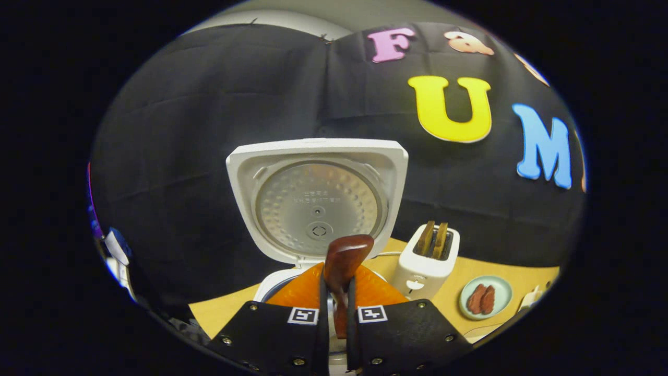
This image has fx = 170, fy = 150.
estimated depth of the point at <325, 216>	222 mm
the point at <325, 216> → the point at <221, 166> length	726 mm
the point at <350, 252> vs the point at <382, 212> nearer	The point at <350, 252>
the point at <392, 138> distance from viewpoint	611 mm
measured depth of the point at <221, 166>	673 mm
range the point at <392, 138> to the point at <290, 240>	575 mm
